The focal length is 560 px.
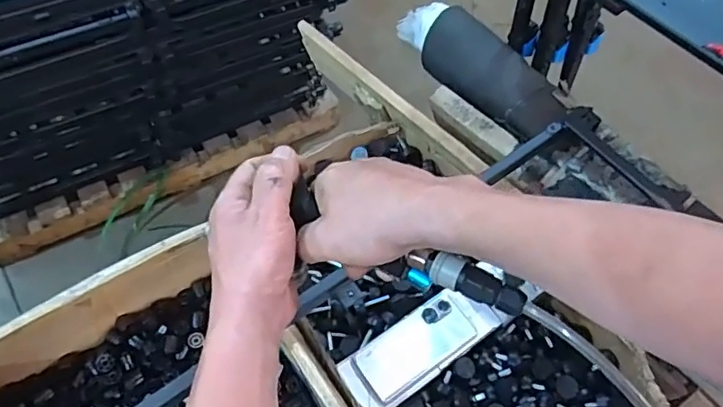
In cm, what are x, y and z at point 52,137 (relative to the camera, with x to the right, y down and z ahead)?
(-85.9, -18.6, 156.5)

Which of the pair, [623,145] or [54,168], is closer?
[623,145]

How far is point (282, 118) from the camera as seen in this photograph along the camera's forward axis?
1812 mm

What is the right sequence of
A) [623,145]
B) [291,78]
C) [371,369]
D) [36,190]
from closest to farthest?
[371,369] < [623,145] < [36,190] < [291,78]

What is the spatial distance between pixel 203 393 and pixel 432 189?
19.2 cm

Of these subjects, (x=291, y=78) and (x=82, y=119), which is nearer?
(x=82, y=119)

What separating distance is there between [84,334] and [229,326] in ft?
1.43

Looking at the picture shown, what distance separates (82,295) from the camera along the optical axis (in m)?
0.67

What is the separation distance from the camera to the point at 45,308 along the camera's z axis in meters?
0.66

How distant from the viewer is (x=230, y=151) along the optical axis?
1.76 meters

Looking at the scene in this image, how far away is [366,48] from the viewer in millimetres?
2063

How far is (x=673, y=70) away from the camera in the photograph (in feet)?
5.67

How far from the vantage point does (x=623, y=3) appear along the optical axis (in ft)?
2.30

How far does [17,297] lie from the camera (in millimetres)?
1606

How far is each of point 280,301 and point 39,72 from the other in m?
1.11

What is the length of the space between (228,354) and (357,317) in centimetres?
43.6

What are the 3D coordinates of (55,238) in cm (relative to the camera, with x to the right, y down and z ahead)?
(-86.3, 9.5, 160.9)

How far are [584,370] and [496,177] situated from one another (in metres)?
0.28

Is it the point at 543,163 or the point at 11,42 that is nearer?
the point at 543,163

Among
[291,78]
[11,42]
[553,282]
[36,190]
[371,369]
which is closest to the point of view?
[553,282]

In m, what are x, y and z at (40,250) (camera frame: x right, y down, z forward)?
(-0.899, 0.128, 1.598)

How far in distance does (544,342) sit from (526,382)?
0.06 m

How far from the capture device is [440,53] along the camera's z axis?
95.5 cm
